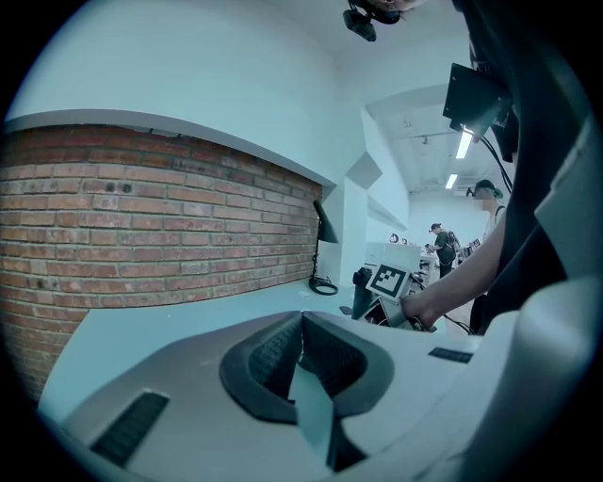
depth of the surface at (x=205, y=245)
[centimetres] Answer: It's 51.0cm away.
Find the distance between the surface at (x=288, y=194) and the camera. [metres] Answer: That's 0.798m.
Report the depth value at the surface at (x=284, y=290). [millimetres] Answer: 723mm from the camera.
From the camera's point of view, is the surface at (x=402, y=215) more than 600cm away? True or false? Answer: false
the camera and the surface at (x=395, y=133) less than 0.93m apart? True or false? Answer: false
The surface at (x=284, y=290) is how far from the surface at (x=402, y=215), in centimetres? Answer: approx 350.0cm
